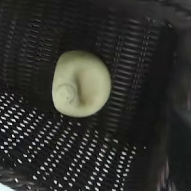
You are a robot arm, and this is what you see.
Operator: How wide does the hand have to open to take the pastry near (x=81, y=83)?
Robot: About 57 mm.
